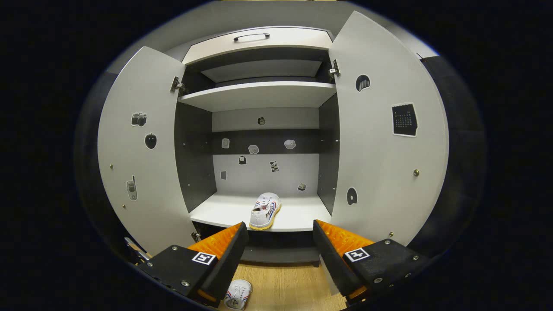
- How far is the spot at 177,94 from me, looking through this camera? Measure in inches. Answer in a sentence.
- From the lens, the spot at 177,94 is about 12.3 in away.
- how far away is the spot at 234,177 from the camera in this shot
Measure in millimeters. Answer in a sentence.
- The spot at 234,177 appears at a camera distance of 663 mm.
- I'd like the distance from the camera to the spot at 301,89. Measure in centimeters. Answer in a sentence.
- In camera coordinates, the spot at 301,89 has a depth of 36.0 cm.
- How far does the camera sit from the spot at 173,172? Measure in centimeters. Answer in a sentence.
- From the lens, the spot at 173,172 is about 34.1 cm away.
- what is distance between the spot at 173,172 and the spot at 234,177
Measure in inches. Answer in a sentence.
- The spot at 173,172 and the spot at 234,177 sit about 13.6 in from each other.
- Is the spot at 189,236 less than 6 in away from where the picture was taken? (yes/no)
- No.
